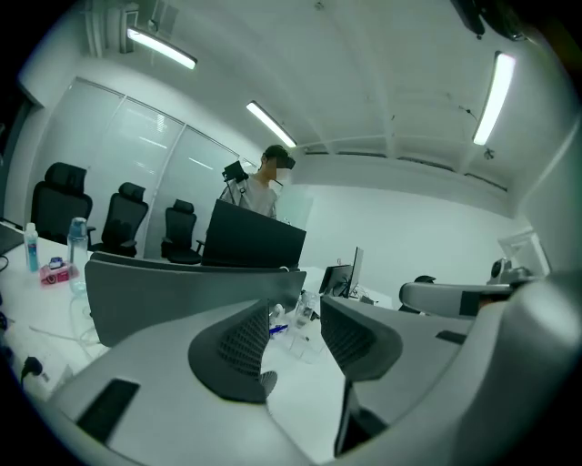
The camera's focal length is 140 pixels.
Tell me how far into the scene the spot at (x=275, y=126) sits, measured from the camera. I'd say 194.8 cm.
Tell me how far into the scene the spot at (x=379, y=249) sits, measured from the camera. I'd say 216.4 cm.
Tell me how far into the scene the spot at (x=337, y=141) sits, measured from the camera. I'd say 286.3 cm.
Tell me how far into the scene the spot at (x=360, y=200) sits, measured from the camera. I'd say 255.4 cm.
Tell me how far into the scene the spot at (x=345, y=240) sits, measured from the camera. I'd say 255.8 cm.
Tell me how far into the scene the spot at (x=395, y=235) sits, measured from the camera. I'd say 206.2 cm.
